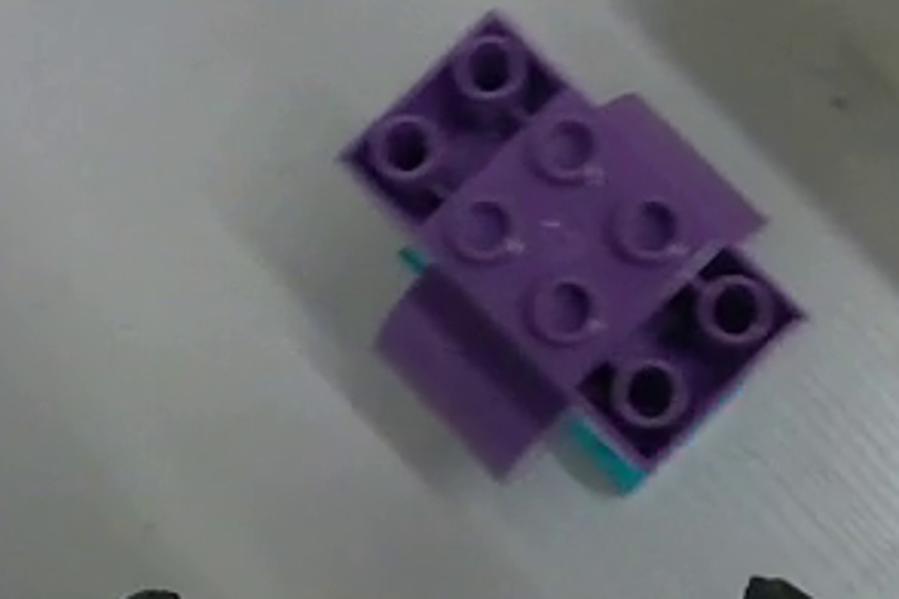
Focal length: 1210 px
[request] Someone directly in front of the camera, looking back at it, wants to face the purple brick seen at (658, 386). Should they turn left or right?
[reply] left
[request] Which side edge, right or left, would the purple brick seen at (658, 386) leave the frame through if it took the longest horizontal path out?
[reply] left
